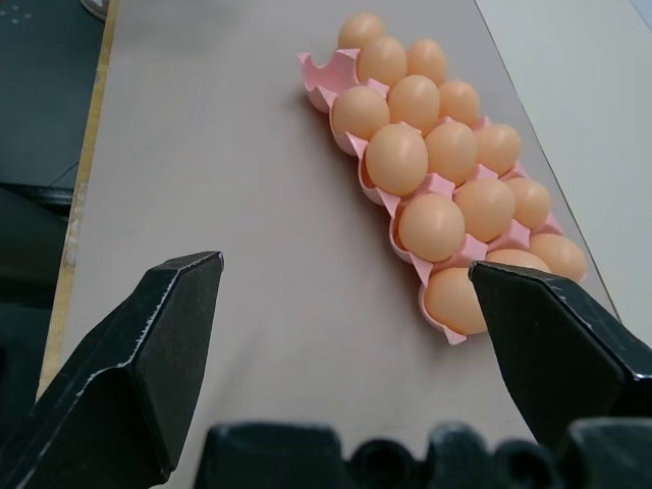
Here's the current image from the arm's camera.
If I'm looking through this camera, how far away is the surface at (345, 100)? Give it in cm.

23.8 centimetres.

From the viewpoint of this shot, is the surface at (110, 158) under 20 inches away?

Yes.

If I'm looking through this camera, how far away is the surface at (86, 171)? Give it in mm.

214 millimetres.

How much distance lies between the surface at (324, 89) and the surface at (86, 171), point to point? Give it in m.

0.149 metres.

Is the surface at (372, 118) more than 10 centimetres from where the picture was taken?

Yes.

